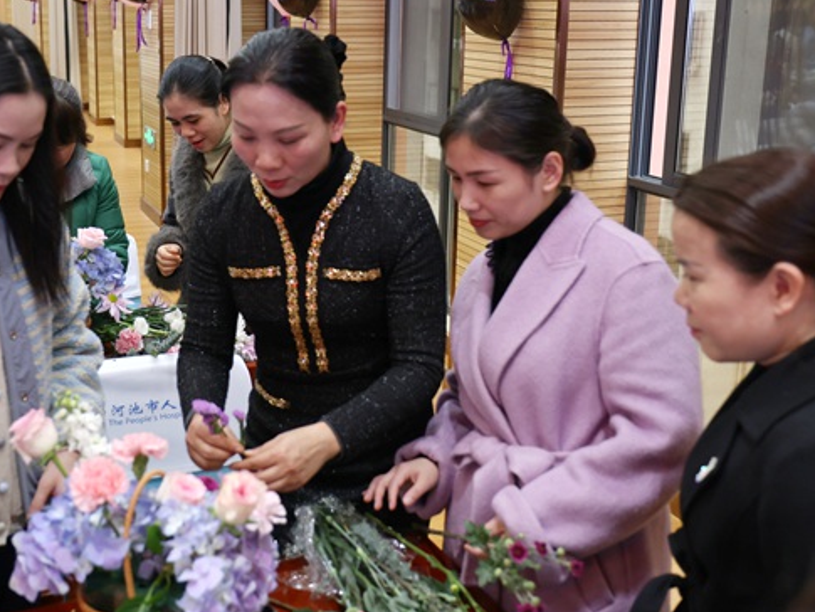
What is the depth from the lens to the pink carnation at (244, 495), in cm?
96.8
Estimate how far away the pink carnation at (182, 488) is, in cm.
98.8
